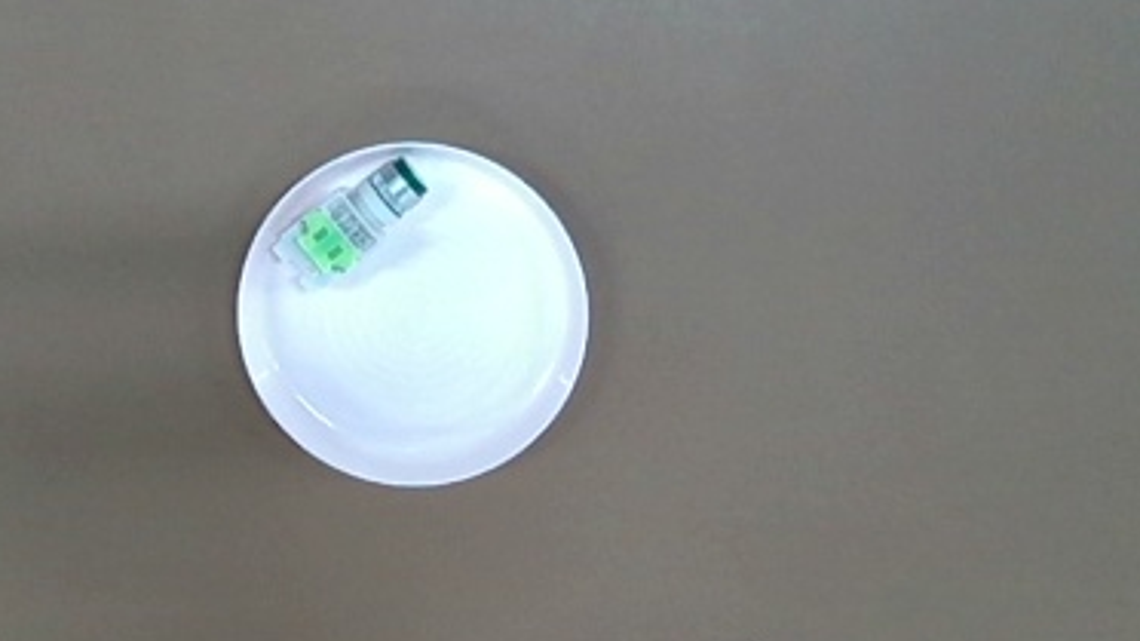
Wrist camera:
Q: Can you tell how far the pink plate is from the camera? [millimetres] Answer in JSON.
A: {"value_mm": 643}
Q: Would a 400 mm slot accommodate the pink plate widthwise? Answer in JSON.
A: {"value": true}
